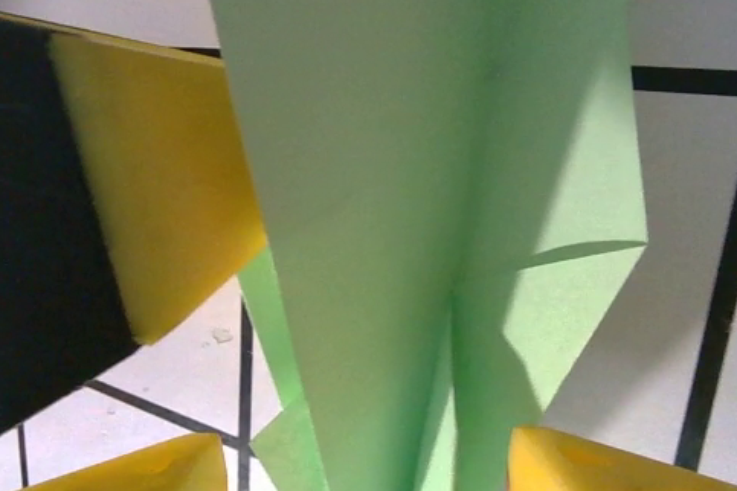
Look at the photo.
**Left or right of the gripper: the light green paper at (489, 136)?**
right

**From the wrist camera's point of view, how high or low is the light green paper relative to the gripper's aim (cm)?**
4.1 cm up

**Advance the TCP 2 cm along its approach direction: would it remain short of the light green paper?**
yes

